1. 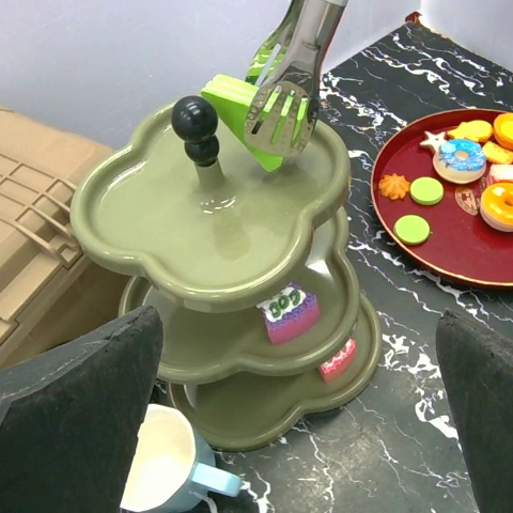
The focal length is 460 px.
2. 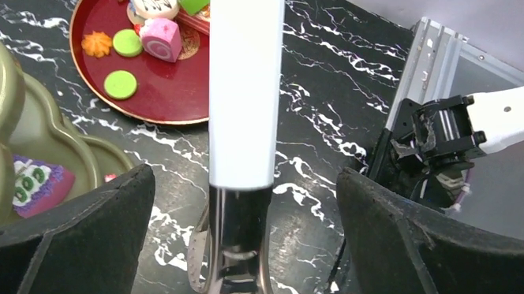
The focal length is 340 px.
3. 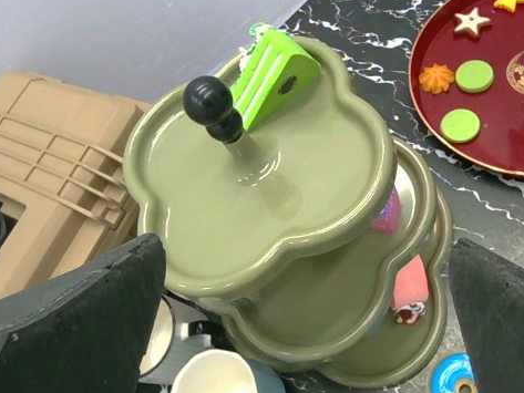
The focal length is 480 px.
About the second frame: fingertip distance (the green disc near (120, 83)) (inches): 15.3
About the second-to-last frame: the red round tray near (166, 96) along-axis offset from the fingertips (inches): 10.8
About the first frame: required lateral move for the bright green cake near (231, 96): left
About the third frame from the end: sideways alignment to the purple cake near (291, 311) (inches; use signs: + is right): -0.3
